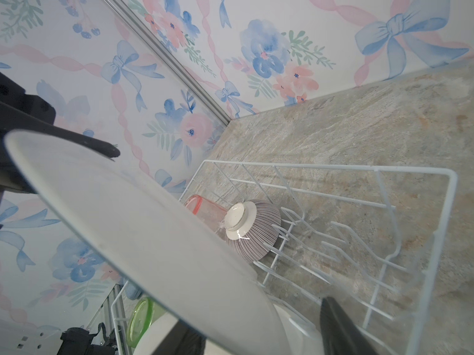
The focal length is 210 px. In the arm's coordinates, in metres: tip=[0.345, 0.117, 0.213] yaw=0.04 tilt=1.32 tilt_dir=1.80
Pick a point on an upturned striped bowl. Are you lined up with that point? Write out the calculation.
Upturned striped bowl: at (255, 228)
Spot straight below the gripper: (261, 308)
Error right in the picture ≈ -0.114 m
Error up in the picture ≈ 0.165 m
Picture right, in the arm's axes = (cos(yaw), sin(yaw)) = (cos(0.04), sin(0.04)) = (0.999, 0.040)
Picture up, in the arm's axes = (-sin(yaw), cos(yaw)) = (-0.040, 0.999)
Move = error right * picture right + error up * picture up = -0.114 * (0.999, 0.040) + 0.165 * (-0.040, 0.999) = (-0.120, 0.160) m
Goal = tip + move = (0.345, 0.117) + (-0.120, 0.160) = (0.225, 0.277) m
Distance to move = sqrt((-0.120)^2 + 0.160^2) = 0.200 m
Lined up (within 0.02 m)? 0.200 >= 0.02, so no
